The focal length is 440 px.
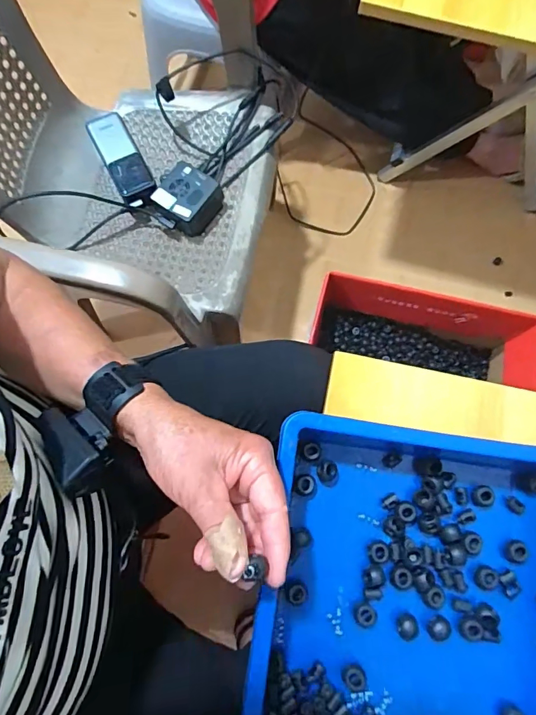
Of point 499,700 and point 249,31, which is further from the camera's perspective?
point 249,31

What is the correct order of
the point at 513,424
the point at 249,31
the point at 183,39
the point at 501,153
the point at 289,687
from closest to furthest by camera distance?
the point at 289,687, the point at 513,424, the point at 249,31, the point at 183,39, the point at 501,153

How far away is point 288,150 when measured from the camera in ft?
3.394

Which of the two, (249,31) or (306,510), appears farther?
(249,31)

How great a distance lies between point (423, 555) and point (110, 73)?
1.179 metres

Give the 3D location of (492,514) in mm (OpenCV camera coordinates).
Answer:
(191, 134, 374)

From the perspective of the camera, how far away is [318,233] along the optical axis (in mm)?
988

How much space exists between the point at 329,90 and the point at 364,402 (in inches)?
27.67

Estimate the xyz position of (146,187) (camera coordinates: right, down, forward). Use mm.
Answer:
(-175, -246, 634)

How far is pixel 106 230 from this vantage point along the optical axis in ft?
2.166

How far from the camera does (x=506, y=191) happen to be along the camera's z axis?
101.2 cm

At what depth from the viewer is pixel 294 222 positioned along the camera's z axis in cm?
97.5

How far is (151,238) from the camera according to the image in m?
0.655

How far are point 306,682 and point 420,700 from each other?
0.298ft

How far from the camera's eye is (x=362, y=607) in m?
0.342

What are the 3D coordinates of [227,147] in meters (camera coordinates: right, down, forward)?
(-0.062, -0.320, 0.670)

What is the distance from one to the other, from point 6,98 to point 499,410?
69.6cm

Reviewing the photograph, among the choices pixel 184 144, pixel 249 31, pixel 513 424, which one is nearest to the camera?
pixel 513 424

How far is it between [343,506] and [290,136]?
910 millimetres

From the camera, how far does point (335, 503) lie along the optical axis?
0.371 m

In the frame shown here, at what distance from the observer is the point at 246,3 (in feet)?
1.880

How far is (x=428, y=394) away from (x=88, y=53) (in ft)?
3.590
